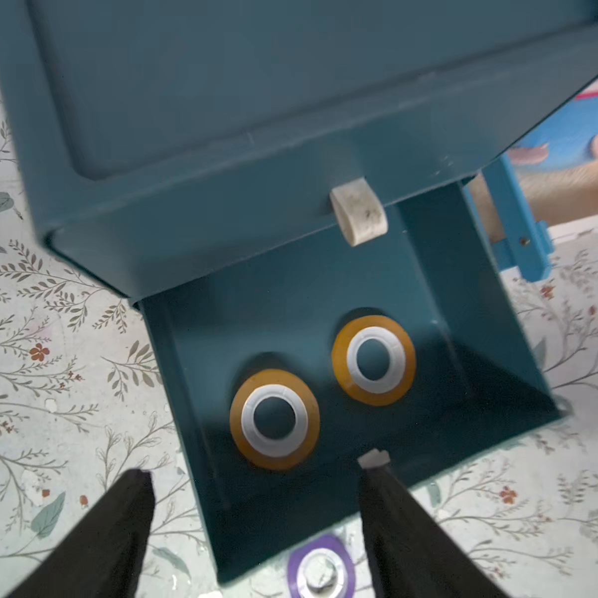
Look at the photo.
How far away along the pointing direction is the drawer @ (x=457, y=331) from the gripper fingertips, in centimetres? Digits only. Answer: 12.6
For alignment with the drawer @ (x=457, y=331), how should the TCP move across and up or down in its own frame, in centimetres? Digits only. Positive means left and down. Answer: (-12.9, 3.2)
